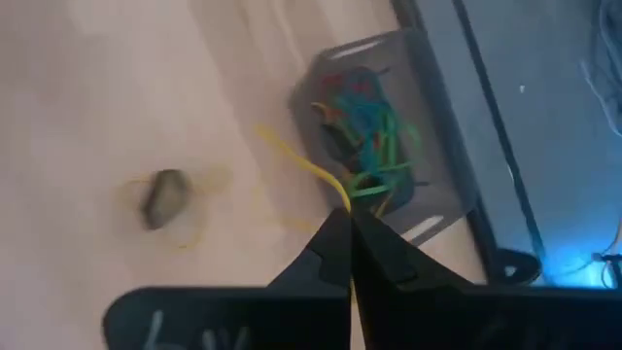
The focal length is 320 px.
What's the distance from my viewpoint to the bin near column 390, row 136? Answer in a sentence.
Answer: The estimated depth of the bin near column 390, row 136 from the camera is 38 cm.
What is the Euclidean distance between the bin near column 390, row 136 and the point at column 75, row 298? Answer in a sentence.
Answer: The Euclidean distance from the bin near column 390, row 136 to the point at column 75, row 298 measures 34 cm.
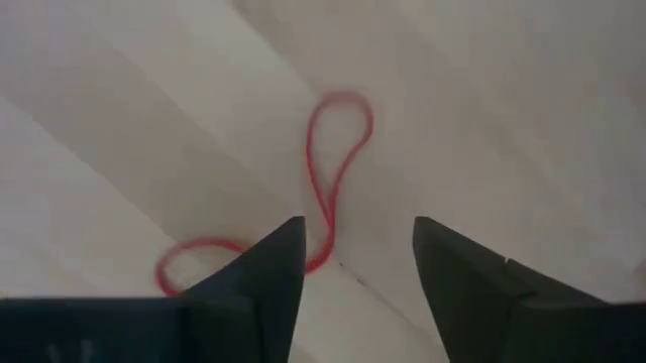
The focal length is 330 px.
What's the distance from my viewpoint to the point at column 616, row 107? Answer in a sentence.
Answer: The estimated depth of the point at column 616, row 107 from the camera is 15 cm.
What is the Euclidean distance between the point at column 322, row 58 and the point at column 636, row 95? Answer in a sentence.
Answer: The Euclidean distance from the point at column 322, row 58 to the point at column 636, row 95 measures 14 cm.
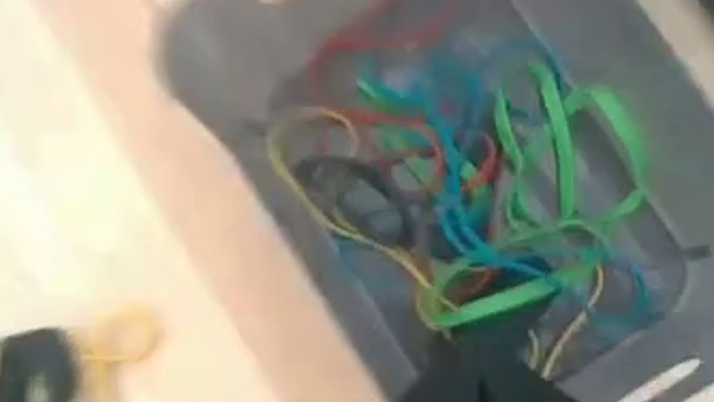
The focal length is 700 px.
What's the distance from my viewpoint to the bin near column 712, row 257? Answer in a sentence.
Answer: The estimated depth of the bin near column 712, row 257 from the camera is 27 cm.
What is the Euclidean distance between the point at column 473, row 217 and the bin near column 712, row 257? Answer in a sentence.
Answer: The Euclidean distance from the point at column 473, row 217 to the bin near column 712, row 257 measures 10 cm.
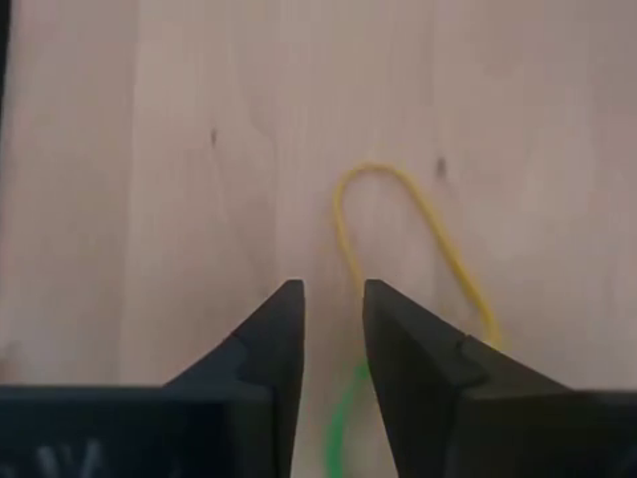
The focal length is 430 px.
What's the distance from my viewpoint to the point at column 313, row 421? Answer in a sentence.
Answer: The estimated depth of the point at column 313, row 421 from the camera is 12 cm.
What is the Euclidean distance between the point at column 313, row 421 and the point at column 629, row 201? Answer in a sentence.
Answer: The Euclidean distance from the point at column 313, row 421 to the point at column 629, row 201 measures 11 cm.
